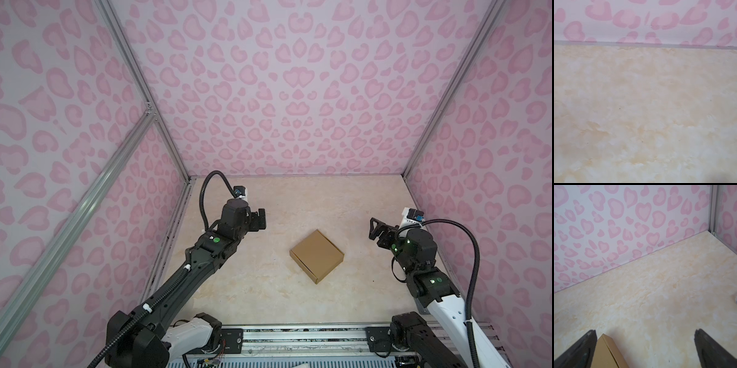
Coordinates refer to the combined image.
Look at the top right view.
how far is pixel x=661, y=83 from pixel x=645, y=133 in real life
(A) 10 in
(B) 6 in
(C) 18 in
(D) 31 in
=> (B)
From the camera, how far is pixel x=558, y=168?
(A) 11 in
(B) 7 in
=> (A)
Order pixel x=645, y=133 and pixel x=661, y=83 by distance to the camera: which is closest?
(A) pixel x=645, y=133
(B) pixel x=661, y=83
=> (A)
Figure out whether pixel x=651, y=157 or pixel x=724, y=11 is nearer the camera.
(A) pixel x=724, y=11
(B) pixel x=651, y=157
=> (B)
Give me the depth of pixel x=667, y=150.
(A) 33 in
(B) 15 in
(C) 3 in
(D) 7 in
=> (B)
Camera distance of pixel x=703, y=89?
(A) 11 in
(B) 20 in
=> (B)
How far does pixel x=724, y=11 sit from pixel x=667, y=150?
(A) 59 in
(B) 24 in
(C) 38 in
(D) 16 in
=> (D)
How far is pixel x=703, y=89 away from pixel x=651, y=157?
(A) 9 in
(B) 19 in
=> (A)
